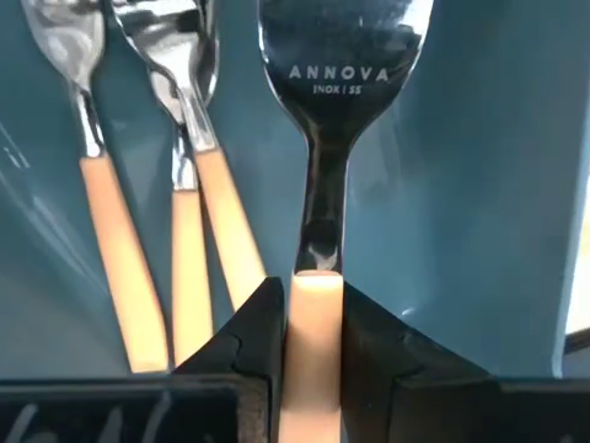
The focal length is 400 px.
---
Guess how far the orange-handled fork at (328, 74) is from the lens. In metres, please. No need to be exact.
0.08
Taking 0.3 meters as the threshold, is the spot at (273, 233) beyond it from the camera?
no
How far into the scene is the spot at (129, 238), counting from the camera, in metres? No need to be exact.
0.15
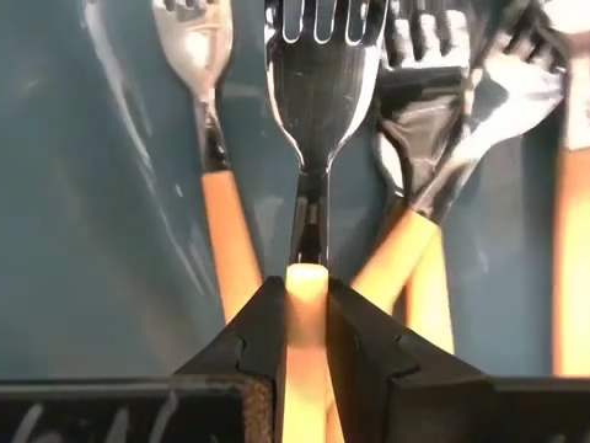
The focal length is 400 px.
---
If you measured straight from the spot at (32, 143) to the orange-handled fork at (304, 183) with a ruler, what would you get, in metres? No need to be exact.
0.10
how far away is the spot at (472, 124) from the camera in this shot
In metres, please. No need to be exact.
0.12
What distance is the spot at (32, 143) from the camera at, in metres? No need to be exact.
0.14
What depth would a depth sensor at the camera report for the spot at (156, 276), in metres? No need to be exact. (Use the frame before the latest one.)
0.17
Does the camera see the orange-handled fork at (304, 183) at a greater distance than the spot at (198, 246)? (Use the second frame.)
no
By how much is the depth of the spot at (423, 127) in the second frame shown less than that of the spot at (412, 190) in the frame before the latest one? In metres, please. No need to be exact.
0.05
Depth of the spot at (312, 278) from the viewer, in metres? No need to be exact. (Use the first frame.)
0.08
